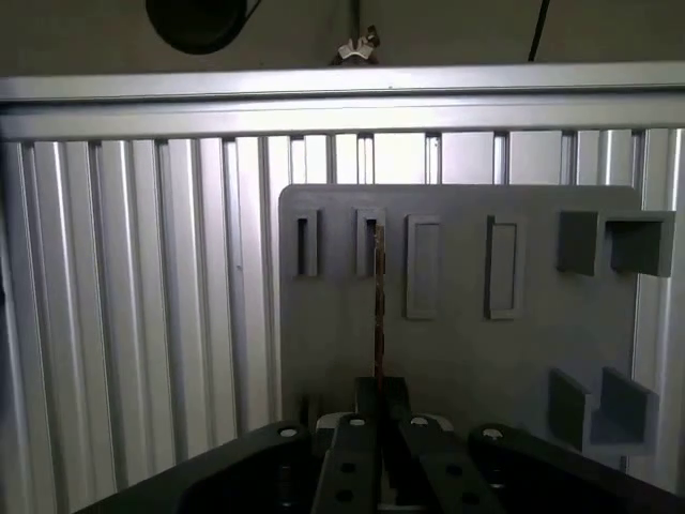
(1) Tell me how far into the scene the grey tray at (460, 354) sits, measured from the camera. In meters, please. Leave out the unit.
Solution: 0.248
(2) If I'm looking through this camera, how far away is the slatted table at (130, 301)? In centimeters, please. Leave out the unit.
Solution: 25.6
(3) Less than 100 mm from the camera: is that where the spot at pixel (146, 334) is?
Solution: No.
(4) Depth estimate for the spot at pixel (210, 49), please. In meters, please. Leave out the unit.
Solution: 1.031
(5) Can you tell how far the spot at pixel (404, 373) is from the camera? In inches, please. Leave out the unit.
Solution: 9.8
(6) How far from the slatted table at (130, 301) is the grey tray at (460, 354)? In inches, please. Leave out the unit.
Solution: 7.9
